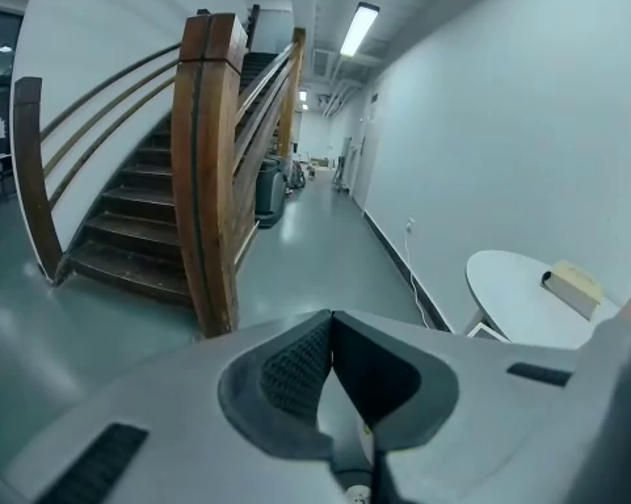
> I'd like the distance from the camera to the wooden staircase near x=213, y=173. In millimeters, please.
around 521mm
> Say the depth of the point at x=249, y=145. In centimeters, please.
around 108.7cm
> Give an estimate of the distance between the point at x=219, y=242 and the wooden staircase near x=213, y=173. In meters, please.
around 0.231m
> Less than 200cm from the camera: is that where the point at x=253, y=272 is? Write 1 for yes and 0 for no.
1
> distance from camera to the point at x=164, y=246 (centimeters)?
around 106.2cm
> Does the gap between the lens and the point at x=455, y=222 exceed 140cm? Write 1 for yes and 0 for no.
0
